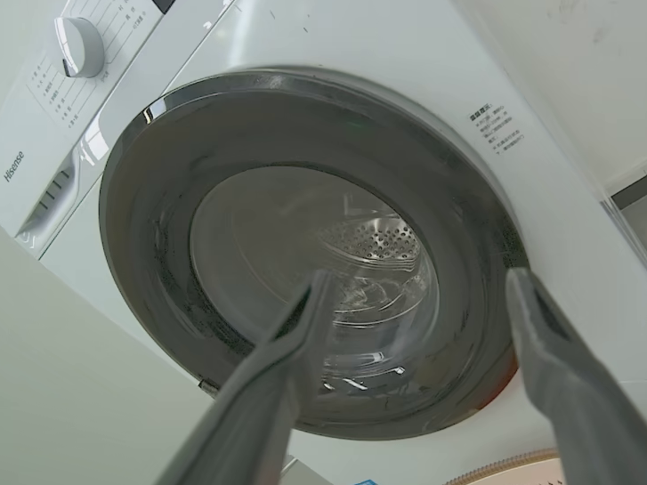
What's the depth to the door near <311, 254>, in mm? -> approximately 577 mm
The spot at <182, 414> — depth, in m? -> approximately 1.447 m
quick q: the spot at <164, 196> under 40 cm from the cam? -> no
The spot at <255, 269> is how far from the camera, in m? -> approximately 0.611 m
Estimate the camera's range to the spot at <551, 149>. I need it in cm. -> approximately 37.9 cm
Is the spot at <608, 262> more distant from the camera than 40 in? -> no
